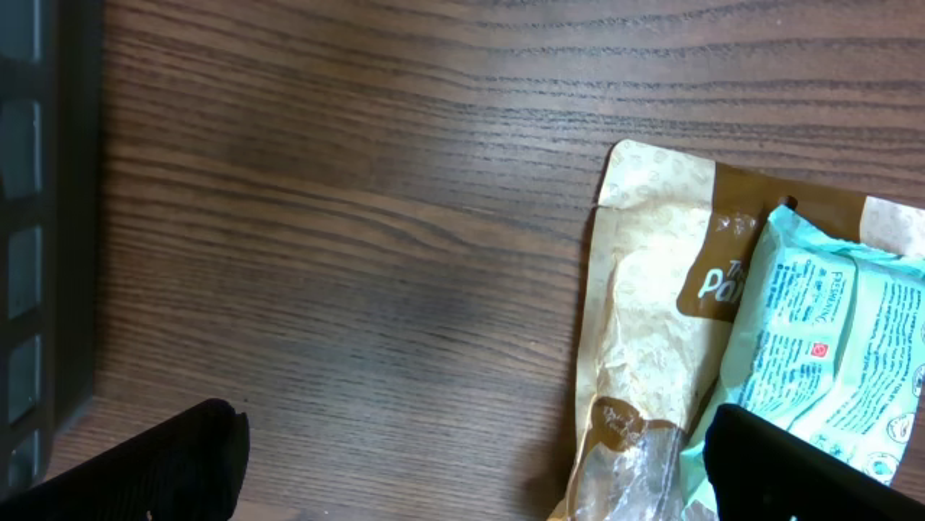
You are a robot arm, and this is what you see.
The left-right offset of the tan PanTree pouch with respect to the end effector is 90 mm to the right.
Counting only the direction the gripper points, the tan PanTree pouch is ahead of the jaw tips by 107 mm.
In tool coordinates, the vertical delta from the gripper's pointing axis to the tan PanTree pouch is 9 mm up.
